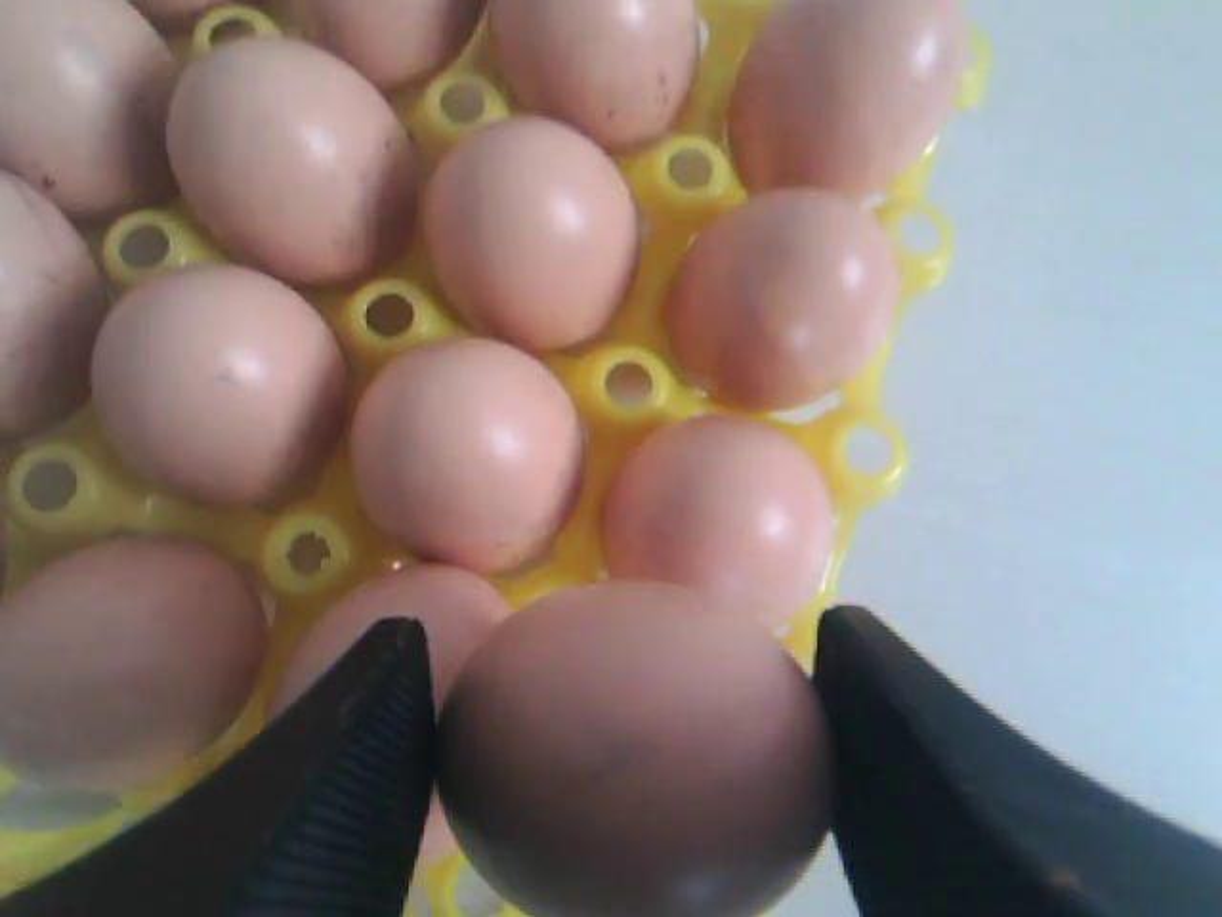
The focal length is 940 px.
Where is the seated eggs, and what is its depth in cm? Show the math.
Location: (468, 447)
Endpoints: (353, 419), (579, 484)
Span in the image = √((579 - 353)² + (484 - 419)²) = 235 px
Real span ≈ 4.2 cm
Depth = focal length · real span / span in the image = 940 · 4.2 / 235 = 16.8 cm
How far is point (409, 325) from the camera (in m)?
0.186
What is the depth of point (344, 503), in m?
0.181
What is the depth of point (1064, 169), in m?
0.251
